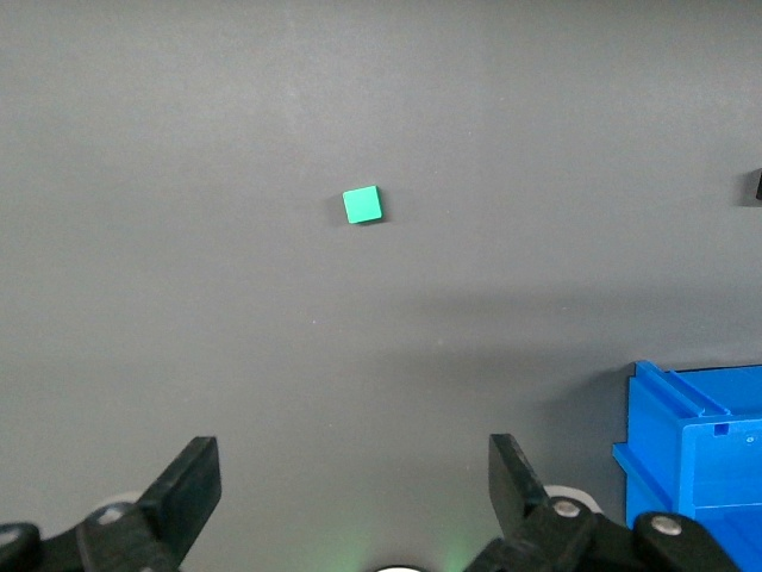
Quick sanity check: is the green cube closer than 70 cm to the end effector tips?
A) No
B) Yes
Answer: B) Yes
